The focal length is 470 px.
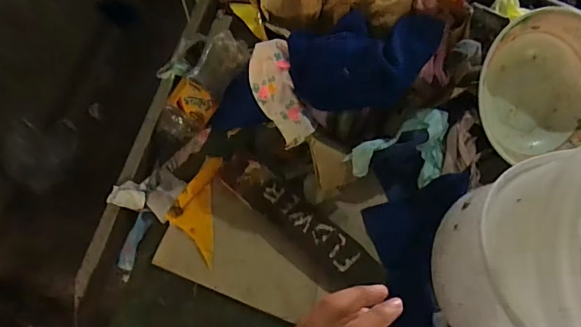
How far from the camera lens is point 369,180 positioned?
59.3cm

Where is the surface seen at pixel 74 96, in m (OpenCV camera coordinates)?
(-0.782, -0.244, 1.684)

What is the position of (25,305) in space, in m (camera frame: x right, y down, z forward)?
(-0.805, 0.431, 1.412)

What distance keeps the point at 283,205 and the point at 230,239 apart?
3.01 inches

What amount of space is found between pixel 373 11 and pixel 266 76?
150 millimetres

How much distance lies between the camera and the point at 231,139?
24.06 inches

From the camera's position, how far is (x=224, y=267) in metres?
0.556

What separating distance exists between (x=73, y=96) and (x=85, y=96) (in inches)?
1.81

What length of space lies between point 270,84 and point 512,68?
313 mm

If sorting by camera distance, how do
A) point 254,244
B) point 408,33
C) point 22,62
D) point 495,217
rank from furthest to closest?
point 22,62 → point 254,244 → point 408,33 → point 495,217

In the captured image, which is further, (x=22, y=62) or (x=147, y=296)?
(x=22, y=62)

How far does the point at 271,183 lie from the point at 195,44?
0.723 ft

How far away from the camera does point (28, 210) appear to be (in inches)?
60.26

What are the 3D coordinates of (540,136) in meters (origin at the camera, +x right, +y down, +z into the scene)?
(0.325, -0.036, 0.605)

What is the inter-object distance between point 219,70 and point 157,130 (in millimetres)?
121

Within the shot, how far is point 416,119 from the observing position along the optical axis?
1.840 feet

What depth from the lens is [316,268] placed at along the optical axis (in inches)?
21.47

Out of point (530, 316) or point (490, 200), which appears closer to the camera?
point (530, 316)

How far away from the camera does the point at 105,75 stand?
1.704 meters

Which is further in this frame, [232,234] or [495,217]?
[232,234]

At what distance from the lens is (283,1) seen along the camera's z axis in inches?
21.64

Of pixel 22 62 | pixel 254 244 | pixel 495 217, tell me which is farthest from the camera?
pixel 22 62

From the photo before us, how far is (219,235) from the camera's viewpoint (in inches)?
22.26
